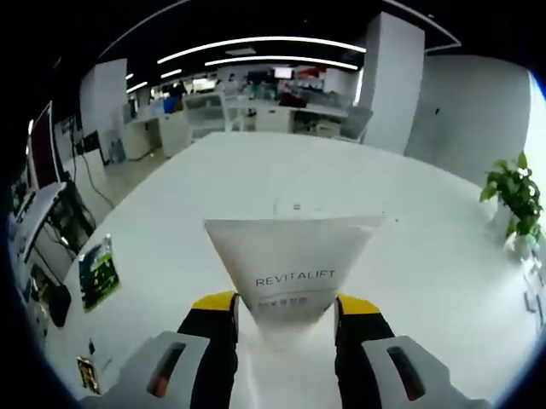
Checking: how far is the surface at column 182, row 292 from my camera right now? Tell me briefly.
The camera sees the surface at column 182, row 292 at a depth of 8.1 in.
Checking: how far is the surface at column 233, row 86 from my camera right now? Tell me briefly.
The camera sees the surface at column 233, row 86 at a depth of 160.2 in.
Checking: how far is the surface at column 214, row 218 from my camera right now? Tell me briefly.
The camera sees the surface at column 214, row 218 at a depth of 13.1 in.
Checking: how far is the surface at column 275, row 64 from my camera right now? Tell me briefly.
The camera sees the surface at column 275, row 64 at a depth of 145.2 in.
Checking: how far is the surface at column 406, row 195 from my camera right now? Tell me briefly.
The camera sees the surface at column 406, row 195 at a depth of 18.1 in.
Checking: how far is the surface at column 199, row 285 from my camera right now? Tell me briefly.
The camera sees the surface at column 199, row 285 at a depth of 8.7 in.
